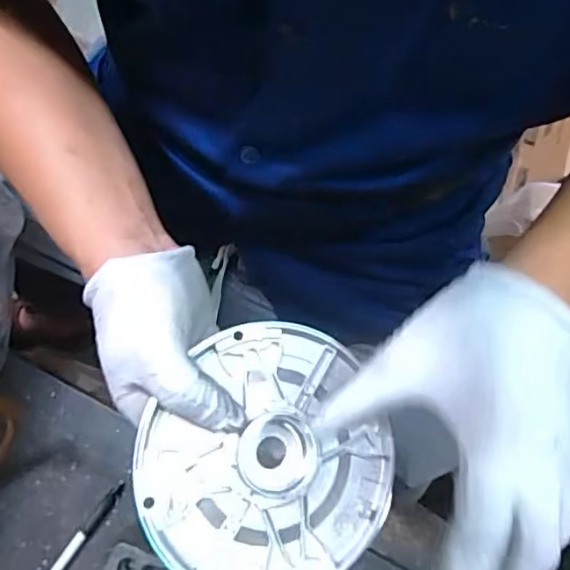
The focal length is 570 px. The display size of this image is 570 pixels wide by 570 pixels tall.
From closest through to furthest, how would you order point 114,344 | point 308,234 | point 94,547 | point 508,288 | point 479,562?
point 479,562 < point 508,288 < point 114,344 < point 308,234 < point 94,547

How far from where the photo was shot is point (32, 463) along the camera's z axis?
1.953ft

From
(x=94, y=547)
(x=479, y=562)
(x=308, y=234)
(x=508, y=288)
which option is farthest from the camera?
(x=94, y=547)

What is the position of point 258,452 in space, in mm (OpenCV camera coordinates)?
(-12, 90, 333)

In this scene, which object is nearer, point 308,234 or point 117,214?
point 117,214

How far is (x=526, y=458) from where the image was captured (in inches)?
9.69

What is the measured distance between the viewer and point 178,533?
12.22 inches

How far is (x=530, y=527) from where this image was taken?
0.244 m

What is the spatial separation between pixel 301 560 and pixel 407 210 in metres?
0.262

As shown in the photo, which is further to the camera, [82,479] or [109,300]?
[82,479]

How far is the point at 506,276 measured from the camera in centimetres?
27.4

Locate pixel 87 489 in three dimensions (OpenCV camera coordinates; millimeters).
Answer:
(-181, 187, 587)

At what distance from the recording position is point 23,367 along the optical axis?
601 millimetres

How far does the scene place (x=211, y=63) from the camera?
30.6 centimetres

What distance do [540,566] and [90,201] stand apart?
11.37 inches

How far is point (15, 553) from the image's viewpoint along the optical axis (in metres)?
0.589

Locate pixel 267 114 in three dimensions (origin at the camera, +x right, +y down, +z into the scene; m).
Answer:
(-0.008, -0.097, 0.315)

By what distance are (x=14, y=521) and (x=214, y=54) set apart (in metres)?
0.494

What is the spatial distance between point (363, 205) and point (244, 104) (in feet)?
0.573

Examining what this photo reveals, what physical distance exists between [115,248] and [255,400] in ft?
0.380

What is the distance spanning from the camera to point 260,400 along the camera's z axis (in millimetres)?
334

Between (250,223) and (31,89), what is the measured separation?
18.8 centimetres
